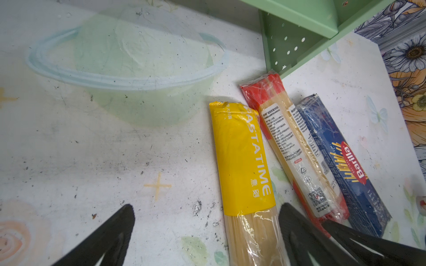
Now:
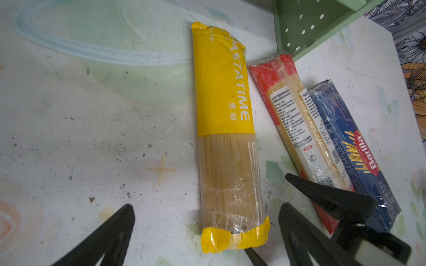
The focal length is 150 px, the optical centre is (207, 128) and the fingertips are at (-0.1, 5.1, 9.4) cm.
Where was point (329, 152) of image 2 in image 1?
[318, 163]
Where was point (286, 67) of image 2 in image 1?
[274, 86]
